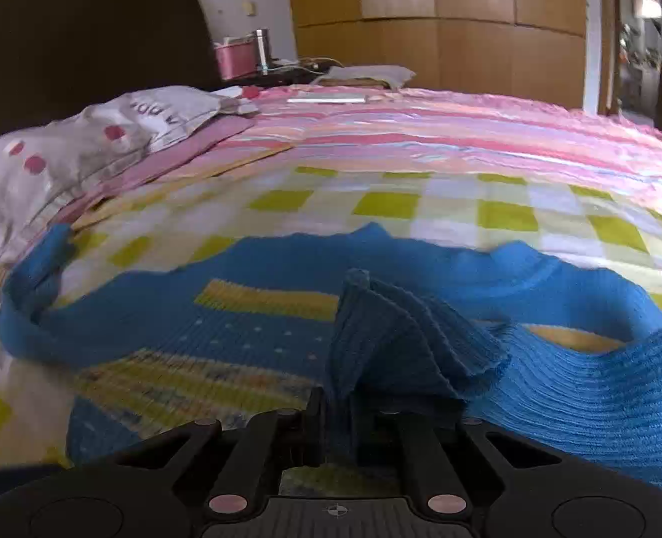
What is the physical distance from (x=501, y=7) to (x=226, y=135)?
1.723 m

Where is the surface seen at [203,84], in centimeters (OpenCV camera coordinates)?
(-46.1, -67.8, 118.8)

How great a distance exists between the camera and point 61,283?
305mm

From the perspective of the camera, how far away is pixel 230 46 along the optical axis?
1211 millimetres

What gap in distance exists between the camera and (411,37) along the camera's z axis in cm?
173.0

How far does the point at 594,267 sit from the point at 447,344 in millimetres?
190

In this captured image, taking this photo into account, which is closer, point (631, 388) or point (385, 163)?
point (631, 388)

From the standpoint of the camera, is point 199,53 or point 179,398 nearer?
point 179,398

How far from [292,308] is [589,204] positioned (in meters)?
0.319

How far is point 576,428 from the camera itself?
0.117m

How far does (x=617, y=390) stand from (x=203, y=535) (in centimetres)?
18.3

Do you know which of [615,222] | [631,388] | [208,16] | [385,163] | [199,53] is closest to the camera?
[631,388]

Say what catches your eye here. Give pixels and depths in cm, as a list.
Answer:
- pink striped quilt (439, 128): 60.9 cm

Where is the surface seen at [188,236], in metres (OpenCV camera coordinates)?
(-0.134, -0.033, 0.334)

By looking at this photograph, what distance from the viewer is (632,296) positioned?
7.24 inches

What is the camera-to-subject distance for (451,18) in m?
1.588

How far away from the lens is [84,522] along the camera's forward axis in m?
0.040

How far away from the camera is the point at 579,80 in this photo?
1.514m
